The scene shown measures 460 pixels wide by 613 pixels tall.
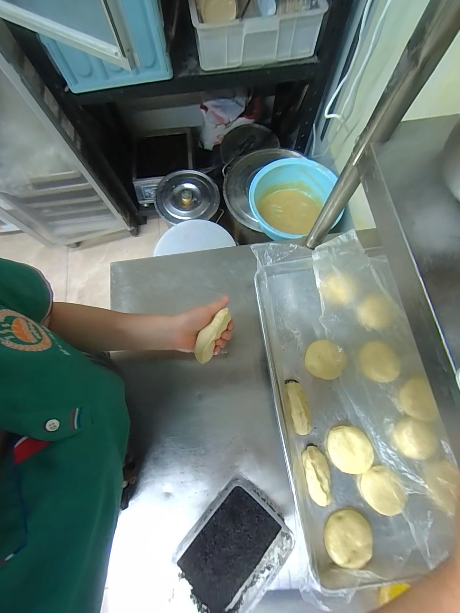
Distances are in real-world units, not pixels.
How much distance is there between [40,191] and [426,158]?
1.478 m

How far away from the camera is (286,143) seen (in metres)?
1.541

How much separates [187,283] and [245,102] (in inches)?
53.34

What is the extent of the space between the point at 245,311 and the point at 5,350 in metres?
0.444

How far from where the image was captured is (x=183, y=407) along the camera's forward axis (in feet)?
1.726

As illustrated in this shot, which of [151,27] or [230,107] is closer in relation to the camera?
[151,27]

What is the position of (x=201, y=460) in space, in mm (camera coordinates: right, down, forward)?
(-59, 315, 492)

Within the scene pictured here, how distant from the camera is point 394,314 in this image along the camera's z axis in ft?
1.596

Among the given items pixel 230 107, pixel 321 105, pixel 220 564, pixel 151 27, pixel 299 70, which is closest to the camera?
pixel 220 564

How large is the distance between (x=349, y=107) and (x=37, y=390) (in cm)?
113.0

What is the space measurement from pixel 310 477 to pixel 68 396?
0.443 metres

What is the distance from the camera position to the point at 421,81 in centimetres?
25.8

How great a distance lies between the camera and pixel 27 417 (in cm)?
20.0

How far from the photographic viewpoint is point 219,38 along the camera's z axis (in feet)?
2.581

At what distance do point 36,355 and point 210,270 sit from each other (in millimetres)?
431

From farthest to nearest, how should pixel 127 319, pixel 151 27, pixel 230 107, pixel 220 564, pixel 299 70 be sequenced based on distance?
pixel 230 107, pixel 299 70, pixel 151 27, pixel 220 564, pixel 127 319

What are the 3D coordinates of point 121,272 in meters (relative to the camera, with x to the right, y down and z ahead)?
(-0.273, -0.085, 0.603)

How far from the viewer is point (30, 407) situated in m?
0.205

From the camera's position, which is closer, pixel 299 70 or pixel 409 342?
pixel 409 342

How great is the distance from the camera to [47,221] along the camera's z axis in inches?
52.58

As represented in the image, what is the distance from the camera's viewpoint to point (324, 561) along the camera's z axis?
17.13 inches

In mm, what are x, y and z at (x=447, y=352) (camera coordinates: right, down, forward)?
(230, 49, 254)

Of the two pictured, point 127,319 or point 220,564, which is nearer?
point 127,319
